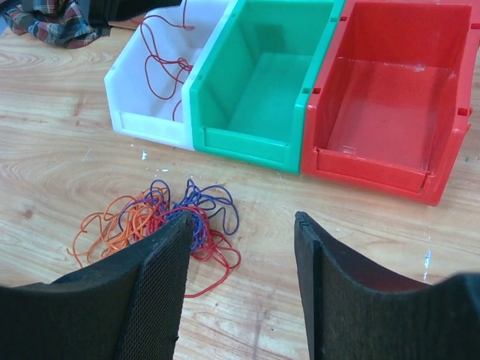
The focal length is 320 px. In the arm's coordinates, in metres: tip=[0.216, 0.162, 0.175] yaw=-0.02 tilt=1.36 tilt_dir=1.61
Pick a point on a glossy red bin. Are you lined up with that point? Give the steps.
Glossy red bin: at (389, 110)
Spot straight below the gripper: (299, 283)
Gap right in the image ≈ 0.106 m
Gap up in the image ≈ 0.170 m
Image right, in the arm's axes = (cos(yaw), sin(yaw)) = (cos(-0.02), sin(-0.02)) = (1.000, -0.020)
Image up, in the arm's axes = (-sin(yaw), cos(yaw)) = (0.020, 1.000)
Move = gap right × image right + gap up × image up = 0.106 × (1.000, -0.020) + 0.170 × (0.020, 1.000) = (0.109, 0.168) m
New position = tip + move = (0.216, 0.162) + (0.109, 0.168) = (0.325, 0.330) m
Distance to move = √(0.109² + 0.168²) = 0.200 m
Lined up (within 0.02 m)? 0.200 ≥ 0.02, so no
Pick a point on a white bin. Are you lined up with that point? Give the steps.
White bin: at (205, 14)
Spot straight below the gripper: (299, 283)
Gap right in the image ≈ -0.088 m
Gap up in the image ≈ 0.315 m
Image right, in the arm's axes = (cos(yaw), sin(yaw)) = (cos(-0.02), sin(-0.02)) = (1.000, -0.020)
Image up, in the arm's axes = (-sin(yaw), cos(yaw)) = (0.020, 1.000)
Move = gap right × image right + gap up × image up = -0.088 × (1.000, -0.020) + 0.315 × (0.020, 1.000) = (-0.082, 0.317) m
New position = tip + move = (0.216, 0.162) + (-0.082, 0.317) = (0.134, 0.479) m
Distance to move = √((-0.082)² + 0.317²) = 0.327 m
Lined up (within 0.02 m)? 0.327 ≥ 0.02, so no
